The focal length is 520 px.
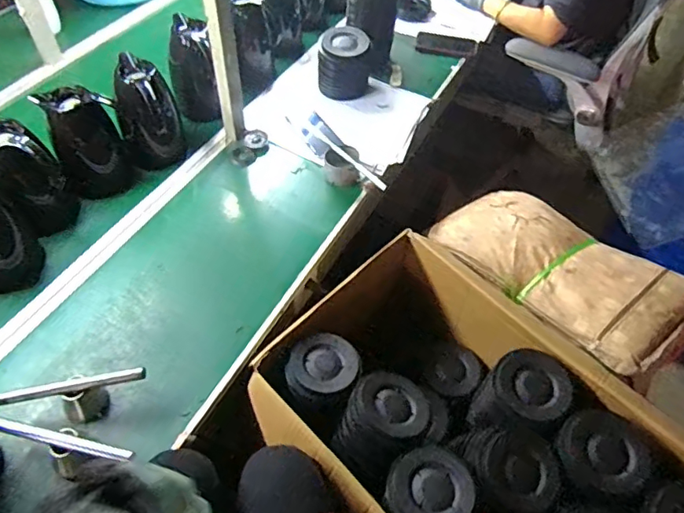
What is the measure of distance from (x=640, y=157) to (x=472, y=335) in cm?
86.2

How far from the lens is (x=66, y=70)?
1.355 m

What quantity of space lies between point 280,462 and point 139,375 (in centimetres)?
24.1

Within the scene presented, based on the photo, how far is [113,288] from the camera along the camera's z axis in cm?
92.0

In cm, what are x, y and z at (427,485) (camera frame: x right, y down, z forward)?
(11.8, 31.9, 73.7)

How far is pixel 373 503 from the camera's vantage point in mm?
730

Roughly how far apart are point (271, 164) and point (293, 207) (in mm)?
131

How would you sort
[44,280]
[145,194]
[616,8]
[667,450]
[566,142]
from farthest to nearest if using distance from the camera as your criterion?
[566,142], [616,8], [145,194], [44,280], [667,450]

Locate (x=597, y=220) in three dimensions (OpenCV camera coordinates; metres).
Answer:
(0.914, -0.131, 1.919)

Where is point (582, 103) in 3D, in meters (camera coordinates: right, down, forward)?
(0.713, -0.455, 1.578)

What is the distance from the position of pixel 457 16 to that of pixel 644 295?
3.221 feet

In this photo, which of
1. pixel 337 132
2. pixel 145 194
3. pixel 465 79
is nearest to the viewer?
pixel 145 194

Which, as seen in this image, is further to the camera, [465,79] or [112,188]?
[465,79]

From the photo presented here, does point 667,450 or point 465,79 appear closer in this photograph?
point 667,450

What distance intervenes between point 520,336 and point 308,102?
72.3cm

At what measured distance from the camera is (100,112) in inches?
38.69

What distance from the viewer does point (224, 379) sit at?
817 millimetres

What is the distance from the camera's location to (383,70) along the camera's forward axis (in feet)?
4.468

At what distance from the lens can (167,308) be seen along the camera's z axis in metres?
0.906

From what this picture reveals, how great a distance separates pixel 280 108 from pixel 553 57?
842 mm

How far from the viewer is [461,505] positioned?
0.715m

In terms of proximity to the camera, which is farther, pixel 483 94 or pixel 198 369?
pixel 483 94

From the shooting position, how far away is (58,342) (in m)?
0.846
